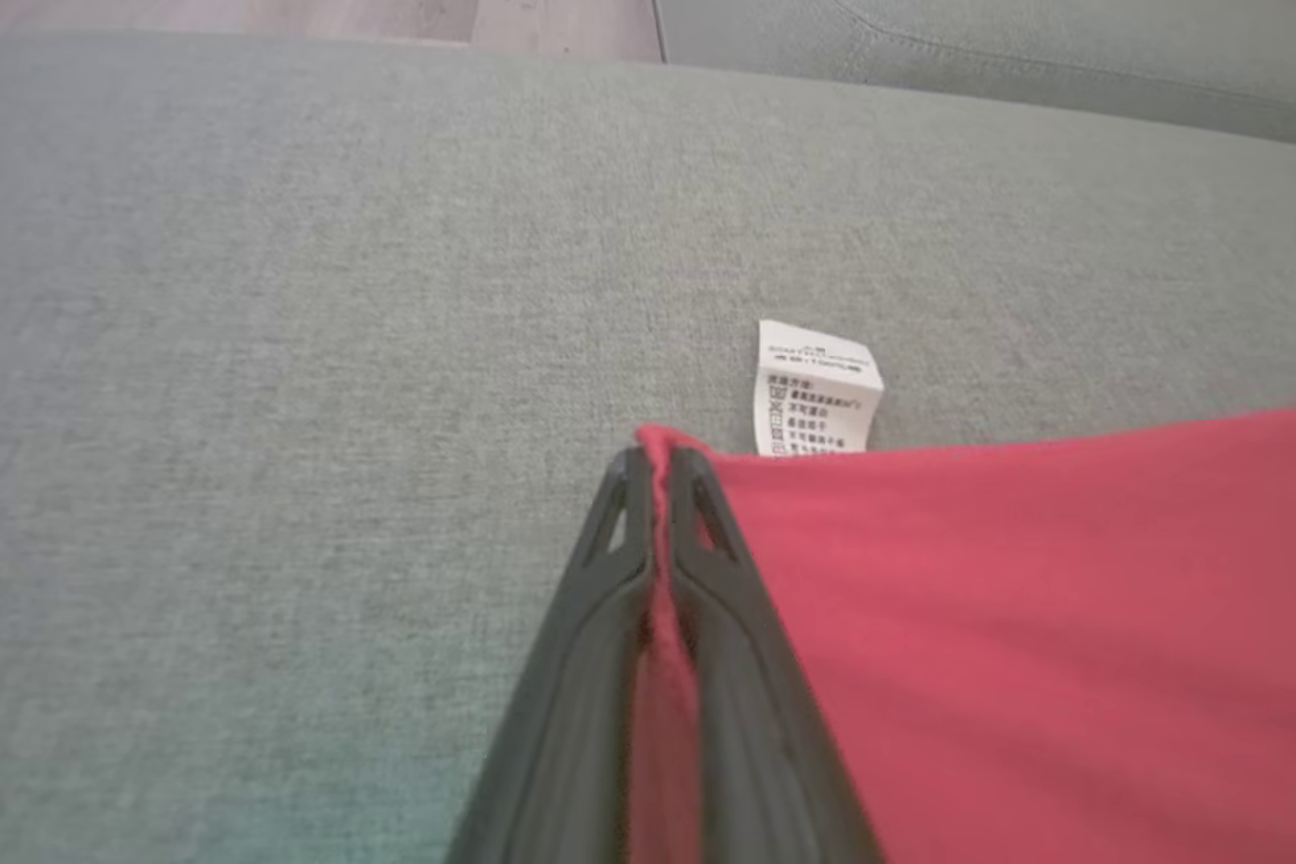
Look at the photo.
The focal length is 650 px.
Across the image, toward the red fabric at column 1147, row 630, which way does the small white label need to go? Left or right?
right
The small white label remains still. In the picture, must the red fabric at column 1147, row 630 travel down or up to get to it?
up
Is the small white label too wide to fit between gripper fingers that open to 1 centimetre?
yes
